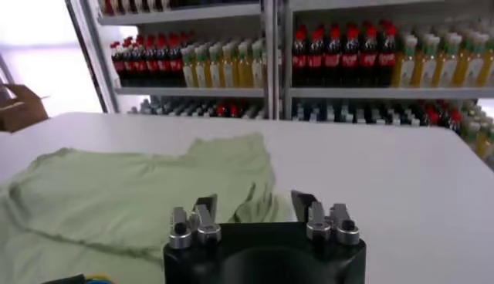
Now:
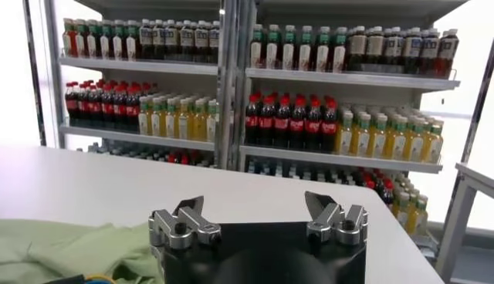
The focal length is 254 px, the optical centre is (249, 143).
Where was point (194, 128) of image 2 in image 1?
[239, 75]
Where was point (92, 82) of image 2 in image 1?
[132, 40]
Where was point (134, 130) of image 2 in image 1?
[181, 84]
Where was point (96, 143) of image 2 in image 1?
[146, 101]
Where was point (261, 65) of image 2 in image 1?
out of view
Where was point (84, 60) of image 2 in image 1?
[121, 17]
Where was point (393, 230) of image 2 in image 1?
[482, 172]
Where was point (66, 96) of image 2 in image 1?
[112, 58]
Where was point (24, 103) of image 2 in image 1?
[74, 68]
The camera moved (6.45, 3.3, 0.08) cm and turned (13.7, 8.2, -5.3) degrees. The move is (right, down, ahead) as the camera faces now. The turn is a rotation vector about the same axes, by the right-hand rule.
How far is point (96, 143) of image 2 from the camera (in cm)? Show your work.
In image 1: (146, 101)
Lens distortion: small
With the camera's turn undone = (146, 101) rotated by (-13.7, -8.2, 5.3) degrees = (105, 150)
Parallax in x = 105 − 96 = 9 px, too small to triangulate
Depth ≈ 157.7 cm
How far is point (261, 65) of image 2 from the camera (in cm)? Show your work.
In image 1: out of view, so can't triangulate
Depth ≈ 116.8 cm
